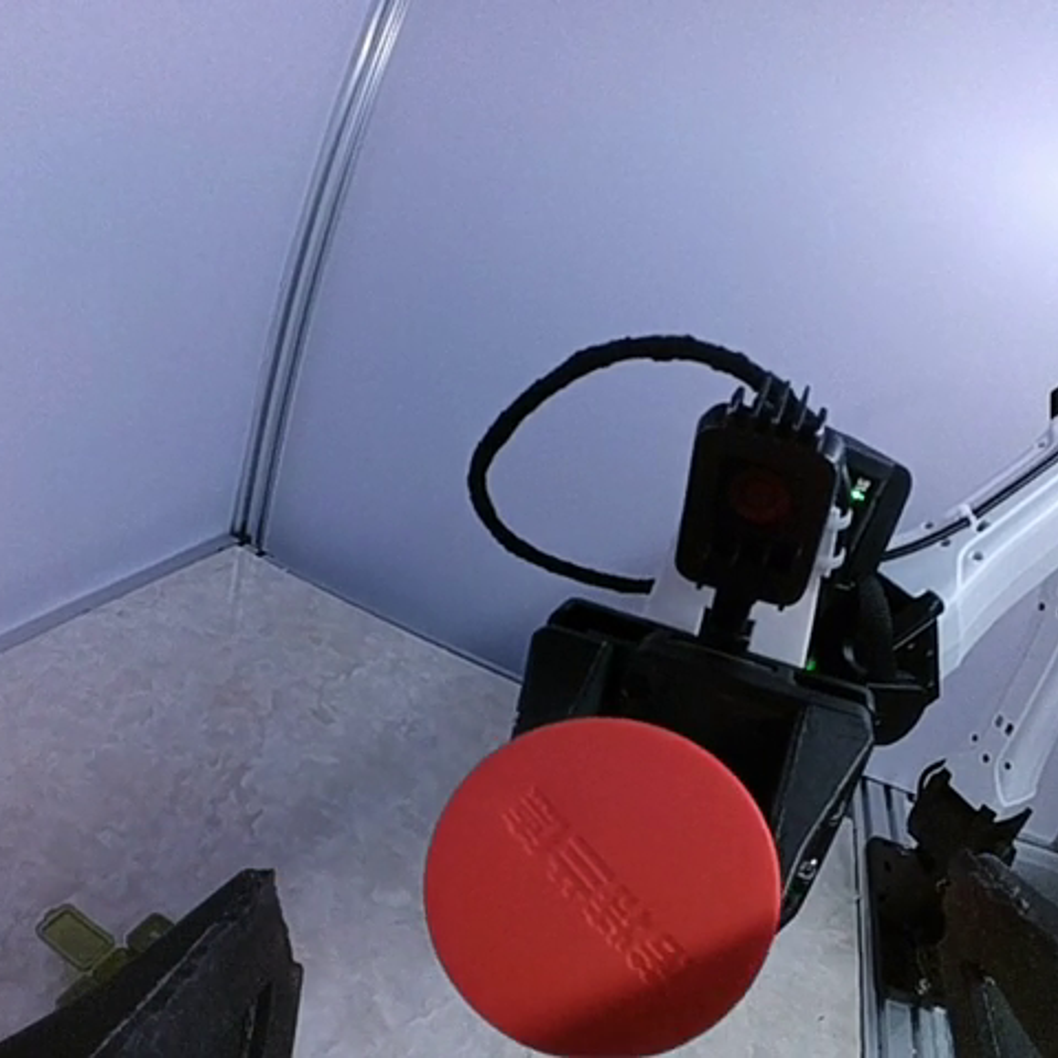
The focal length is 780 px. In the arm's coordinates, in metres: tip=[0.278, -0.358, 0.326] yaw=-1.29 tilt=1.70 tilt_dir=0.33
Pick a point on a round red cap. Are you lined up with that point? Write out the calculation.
Round red cap: at (605, 882)
Where the gripper would land if lowered vertically: (599, 949)
Error right in the image ~ -0.001 m
Error up in the image ~ 0.008 m
Image right, in the arm's axes = (cos(yaw), sin(yaw)) = (cos(-1.29), sin(-1.29)) = (0.277, -0.961)
Image up, in the arm's axes = (-sin(yaw), cos(yaw)) = (0.961, 0.277)
Move = error right * image right + error up * image up = -0.001 * (0.277, -0.961) + 0.008 * (0.961, 0.277) = (0.007, 0.003) m
Target = tip + move = (0.278, -0.358) + (0.007, 0.003) = (0.285, -0.355) m
Length of the move = sqrt(0.007**2 + 0.003**2) = 0.008 m
Lined up (within 0.02 m)? 0.008 < 0.02, so yes
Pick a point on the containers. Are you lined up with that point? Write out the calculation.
Containers: at (87, 948)
Where the gripper would land if lowered vertically: (599, 949)
Error right in the image ~ -0.191 m
Error up in the image ~ 0.143 m
Image right, in the arm's axes = (cos(yaw), sin(yaw)) = (cos(-1.29), sin(-1.29)) = (0.277, -0.961)
Image up, in the arm's axes = (-sin(yaw), cos(yaw)) = (0.961, 0.277)
Move = error right * image right + error up * image up = -0.191 * (0.277, -0.961) + 0.143 * (0.961, 0.277) = (0.085, 0.223) m
Target = tip + move = (0.278, -0.358) + (0.085, 0.223) = (0.363, -0.135) m
Length of the move = sqrt(0.085**2 + 0.223**2) = 0.239 m
Lined up (within 0.02 m)? 0.239 >= 0.02, so no
